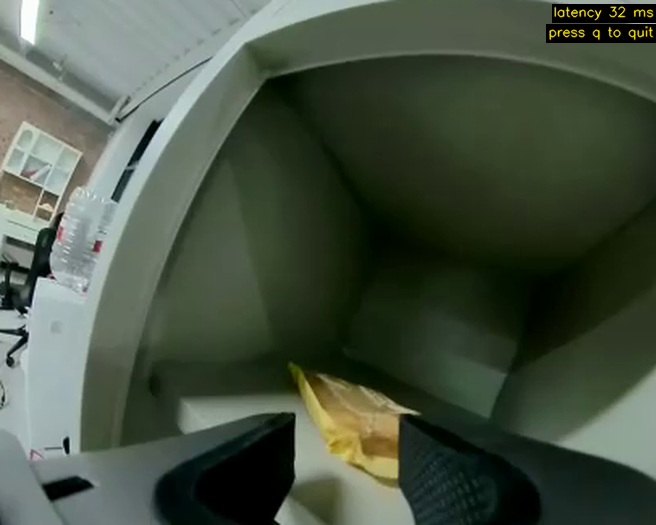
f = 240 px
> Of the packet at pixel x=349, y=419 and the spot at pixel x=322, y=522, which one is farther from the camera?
packet at pixel x=349, y=419
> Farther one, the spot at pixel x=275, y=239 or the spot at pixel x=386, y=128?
spot at pixel x=275, y=239
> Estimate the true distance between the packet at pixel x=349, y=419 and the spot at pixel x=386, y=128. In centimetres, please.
20.5
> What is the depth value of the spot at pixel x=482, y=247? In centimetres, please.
30.4
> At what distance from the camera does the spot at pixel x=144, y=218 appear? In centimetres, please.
10.5
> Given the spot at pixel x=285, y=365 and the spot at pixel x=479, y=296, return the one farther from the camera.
spot at pixel x=479, y=296
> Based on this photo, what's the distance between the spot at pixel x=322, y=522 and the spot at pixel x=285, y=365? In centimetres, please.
19.3
